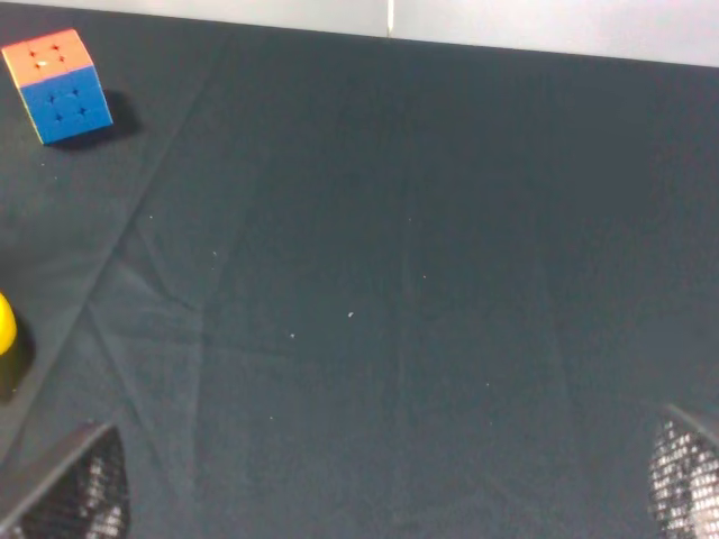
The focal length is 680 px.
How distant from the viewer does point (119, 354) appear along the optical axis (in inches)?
16.64

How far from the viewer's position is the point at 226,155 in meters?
0.536

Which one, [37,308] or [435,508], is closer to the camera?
[435,508]

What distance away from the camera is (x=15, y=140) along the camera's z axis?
545 millimetres

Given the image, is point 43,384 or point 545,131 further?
point 545,131

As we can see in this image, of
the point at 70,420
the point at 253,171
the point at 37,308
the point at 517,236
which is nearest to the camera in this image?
the point at 70,420

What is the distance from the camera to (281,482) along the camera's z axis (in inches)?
14.68

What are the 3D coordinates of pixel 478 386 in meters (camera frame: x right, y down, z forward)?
(0.069, 0.070, 0.410)

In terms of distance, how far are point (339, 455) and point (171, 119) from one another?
12.73 inches

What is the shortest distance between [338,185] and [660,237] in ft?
0.762

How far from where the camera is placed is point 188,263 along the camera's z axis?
1.536ft

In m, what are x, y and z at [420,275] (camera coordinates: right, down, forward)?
(0.040, 0.004, 0.462)

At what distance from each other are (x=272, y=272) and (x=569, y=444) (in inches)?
8.48

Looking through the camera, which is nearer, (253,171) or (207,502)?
(207,502)

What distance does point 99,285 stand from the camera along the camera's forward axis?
45.6cm

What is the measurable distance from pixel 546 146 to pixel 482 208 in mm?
89

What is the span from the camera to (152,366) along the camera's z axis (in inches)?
16.42

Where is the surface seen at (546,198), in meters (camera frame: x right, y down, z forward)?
(0.137, -0.053, 0.508)

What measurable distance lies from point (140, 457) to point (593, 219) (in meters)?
0.340

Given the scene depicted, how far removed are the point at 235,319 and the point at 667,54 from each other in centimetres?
44.9

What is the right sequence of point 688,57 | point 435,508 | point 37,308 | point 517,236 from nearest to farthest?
point 435,508, point 37,308, point 517,236, point 688,57

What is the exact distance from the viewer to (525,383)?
16.20 inches

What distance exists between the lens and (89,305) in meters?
0.446
